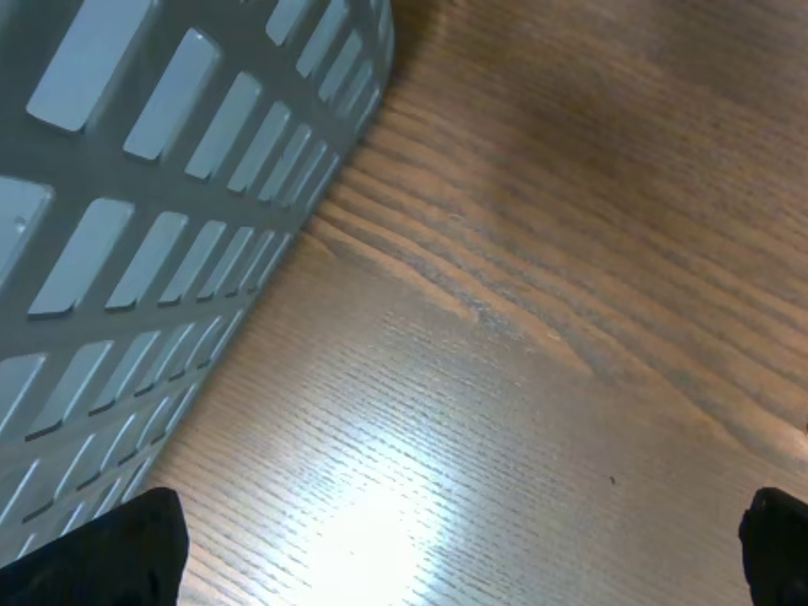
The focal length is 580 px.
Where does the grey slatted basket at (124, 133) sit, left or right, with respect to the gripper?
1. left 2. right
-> 1
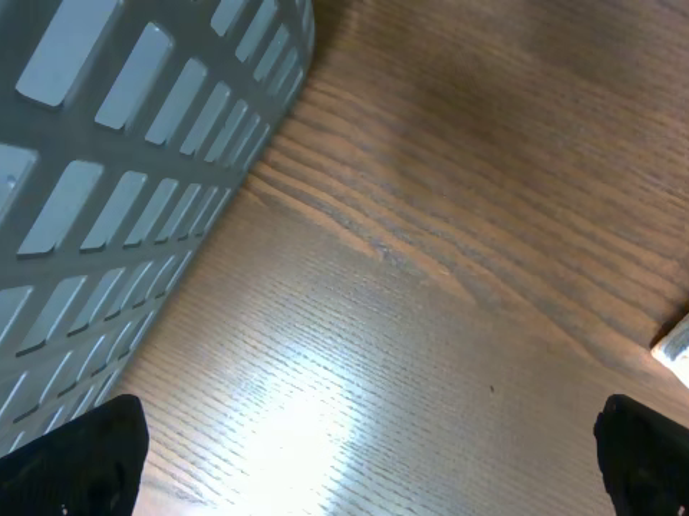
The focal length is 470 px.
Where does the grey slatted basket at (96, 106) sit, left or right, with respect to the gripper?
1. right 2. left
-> 2
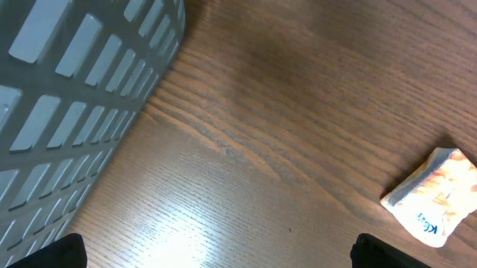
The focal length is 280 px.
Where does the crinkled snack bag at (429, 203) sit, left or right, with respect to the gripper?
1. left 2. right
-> 2
